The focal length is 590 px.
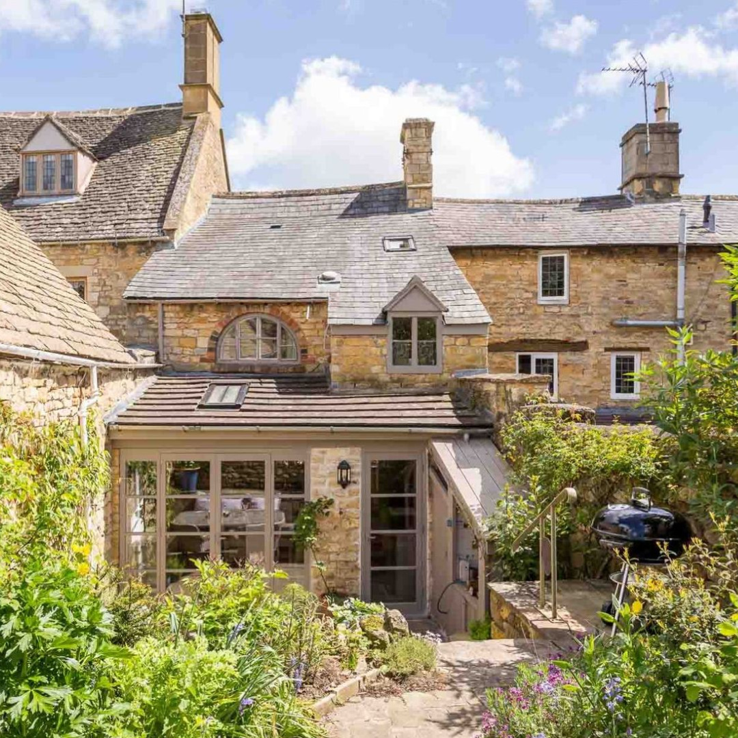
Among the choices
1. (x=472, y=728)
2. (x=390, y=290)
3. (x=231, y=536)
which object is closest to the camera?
(x=472, y=728)

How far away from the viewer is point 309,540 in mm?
10297

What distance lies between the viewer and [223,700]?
3.89 metres

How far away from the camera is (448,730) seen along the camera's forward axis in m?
4.38

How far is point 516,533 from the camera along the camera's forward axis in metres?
7.38

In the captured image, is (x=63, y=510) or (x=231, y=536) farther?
(x=231, y=536)

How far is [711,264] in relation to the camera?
16.2 metres

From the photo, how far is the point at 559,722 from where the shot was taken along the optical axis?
3.51 meters

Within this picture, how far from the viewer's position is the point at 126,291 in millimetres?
13195

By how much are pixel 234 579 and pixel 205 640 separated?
4.89 ft

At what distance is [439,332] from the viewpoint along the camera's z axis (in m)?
12.2

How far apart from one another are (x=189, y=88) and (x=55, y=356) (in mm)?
13372

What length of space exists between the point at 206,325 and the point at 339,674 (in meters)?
9.57

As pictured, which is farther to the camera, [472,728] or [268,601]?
[268,601]

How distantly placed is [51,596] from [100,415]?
7288 millimetres

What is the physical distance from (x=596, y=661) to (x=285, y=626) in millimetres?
2884

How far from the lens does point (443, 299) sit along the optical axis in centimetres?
1270

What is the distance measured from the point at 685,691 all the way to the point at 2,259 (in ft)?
32.1

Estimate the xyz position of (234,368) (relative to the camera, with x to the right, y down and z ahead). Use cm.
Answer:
(-305, -1, 1340)

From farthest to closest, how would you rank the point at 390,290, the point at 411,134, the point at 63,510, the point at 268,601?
1. the point at 411,134
2. the point at 390,290
3. the point at 63,510
4. the point at 268,601

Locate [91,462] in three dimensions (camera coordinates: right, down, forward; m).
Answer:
(-4.03, 1.36, 8.60)

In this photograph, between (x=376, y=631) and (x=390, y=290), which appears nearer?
(x=376, y=631)

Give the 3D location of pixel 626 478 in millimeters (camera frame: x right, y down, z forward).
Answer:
(2948, 1254, 6777)
